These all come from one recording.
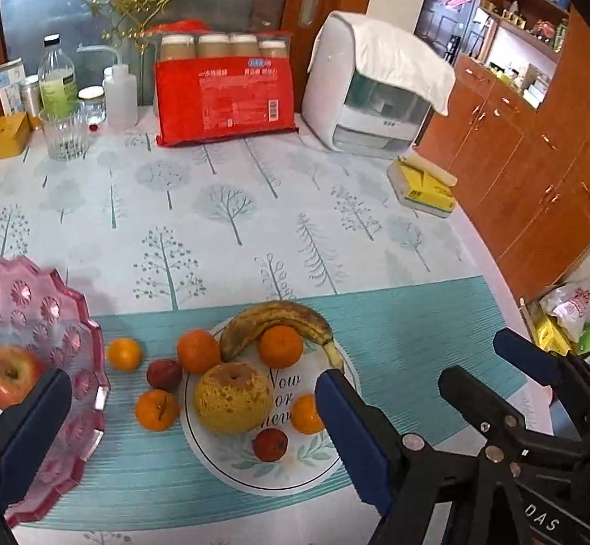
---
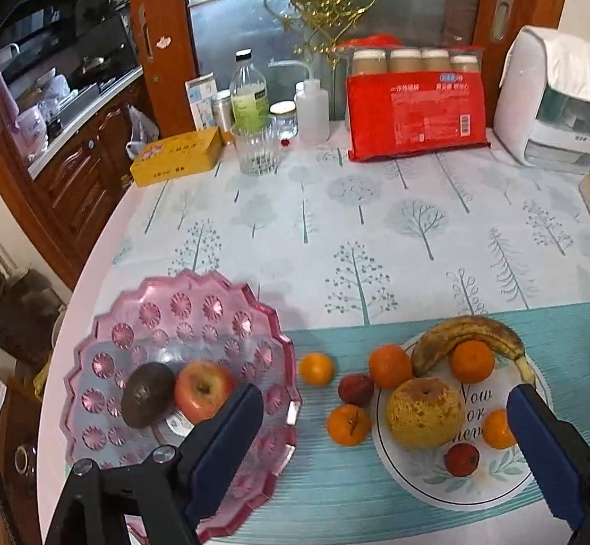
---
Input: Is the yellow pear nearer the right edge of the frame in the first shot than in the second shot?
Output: no
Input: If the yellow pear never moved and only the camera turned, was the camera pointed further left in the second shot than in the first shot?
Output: yes
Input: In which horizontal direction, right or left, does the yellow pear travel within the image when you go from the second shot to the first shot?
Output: left
